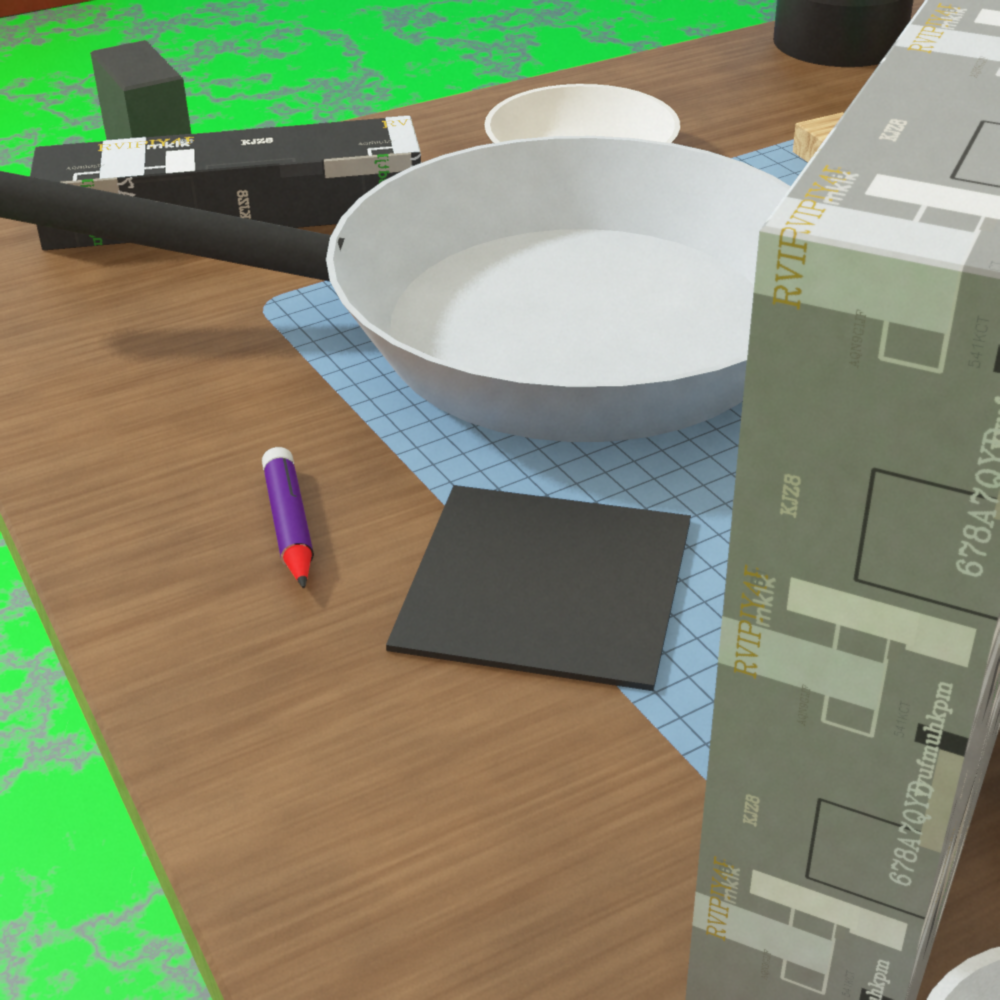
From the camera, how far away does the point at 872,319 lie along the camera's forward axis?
26.3 cm

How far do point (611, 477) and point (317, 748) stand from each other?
0.620 feet

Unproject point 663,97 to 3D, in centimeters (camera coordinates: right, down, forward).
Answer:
(10.2, -25.2, 96.4)

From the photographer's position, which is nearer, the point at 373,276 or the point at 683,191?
the point at 373,276

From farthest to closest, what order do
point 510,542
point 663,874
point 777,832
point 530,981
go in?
point 510,542
point 663,874
point 530,981
point 777,832

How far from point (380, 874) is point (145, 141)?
49.1cm

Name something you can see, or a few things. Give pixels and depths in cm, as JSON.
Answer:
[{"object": "tile", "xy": [545, 587], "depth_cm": 59.3}, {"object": "marker", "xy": [288, 512], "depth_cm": 61.7}]

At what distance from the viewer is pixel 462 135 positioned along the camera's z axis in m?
0.925

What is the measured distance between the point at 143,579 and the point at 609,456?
0.203m

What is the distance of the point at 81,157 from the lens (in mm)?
821

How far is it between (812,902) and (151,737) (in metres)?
0.267

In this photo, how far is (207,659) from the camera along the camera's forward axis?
569 millimetres

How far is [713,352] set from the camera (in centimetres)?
72.2

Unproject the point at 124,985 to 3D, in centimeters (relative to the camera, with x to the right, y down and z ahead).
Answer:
(-35.4, 45.8, 145.5)

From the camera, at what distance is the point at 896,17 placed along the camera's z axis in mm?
987

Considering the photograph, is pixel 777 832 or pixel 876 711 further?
pixel 777 832

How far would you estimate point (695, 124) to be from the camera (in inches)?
36.70

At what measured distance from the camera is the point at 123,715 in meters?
0.547
